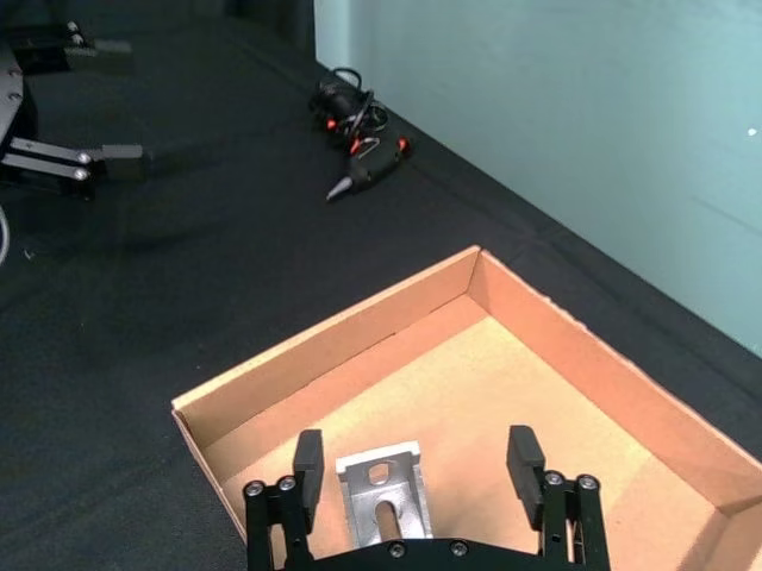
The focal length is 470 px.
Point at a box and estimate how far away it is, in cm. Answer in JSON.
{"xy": [458, 353], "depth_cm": 28.9}
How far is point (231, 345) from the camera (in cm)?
27.7
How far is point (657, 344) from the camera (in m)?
0.315
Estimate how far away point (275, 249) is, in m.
0.339
